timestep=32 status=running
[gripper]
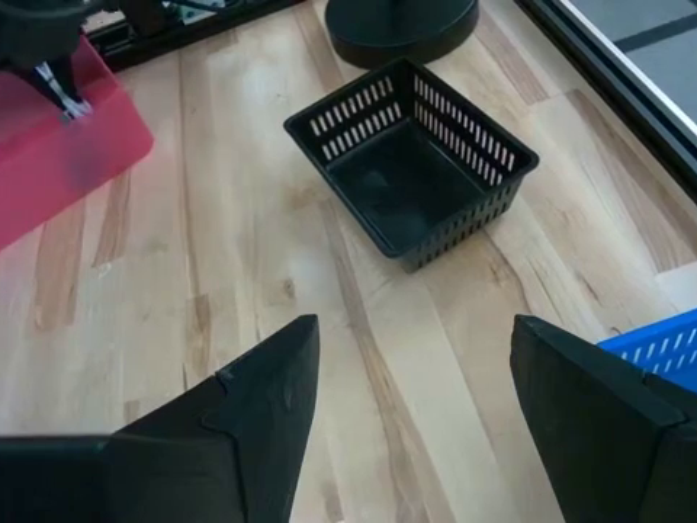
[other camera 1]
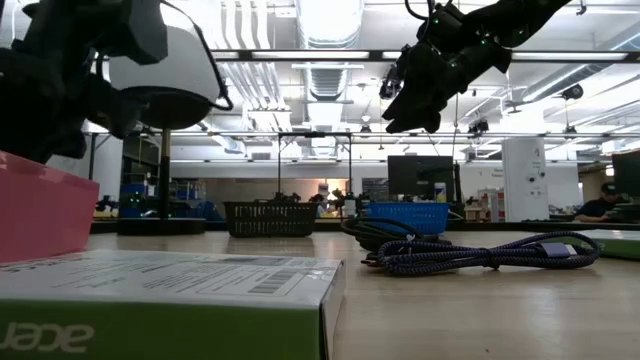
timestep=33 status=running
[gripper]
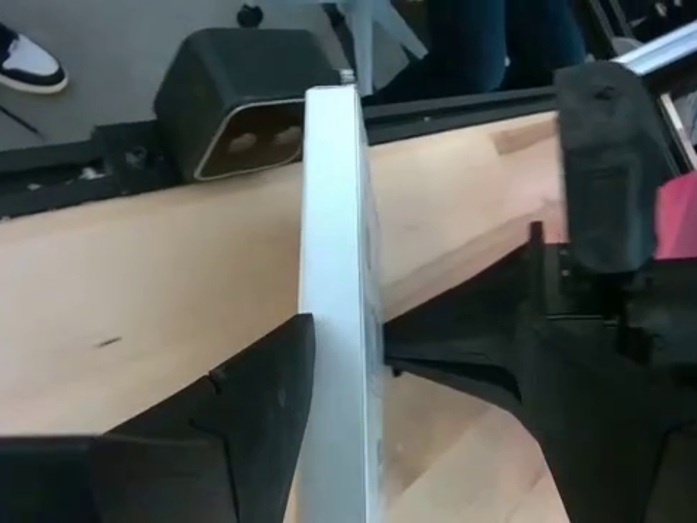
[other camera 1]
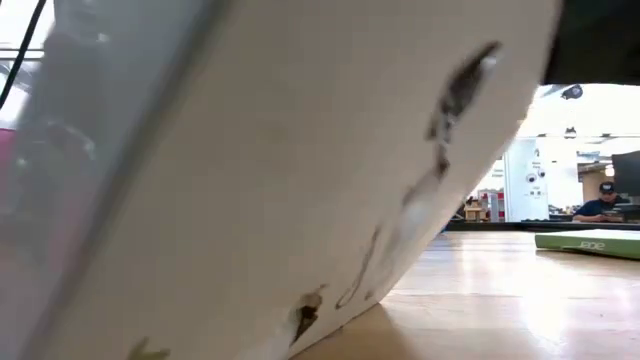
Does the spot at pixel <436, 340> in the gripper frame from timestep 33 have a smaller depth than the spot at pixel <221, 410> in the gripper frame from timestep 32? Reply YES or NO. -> NO.
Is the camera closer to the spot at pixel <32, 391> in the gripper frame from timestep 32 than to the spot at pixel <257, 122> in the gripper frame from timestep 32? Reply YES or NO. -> YES.
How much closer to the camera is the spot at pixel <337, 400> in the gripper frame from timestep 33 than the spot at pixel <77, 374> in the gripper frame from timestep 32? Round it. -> 25cm.
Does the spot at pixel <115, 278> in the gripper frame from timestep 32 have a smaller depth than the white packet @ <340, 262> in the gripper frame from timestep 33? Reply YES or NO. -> NO.
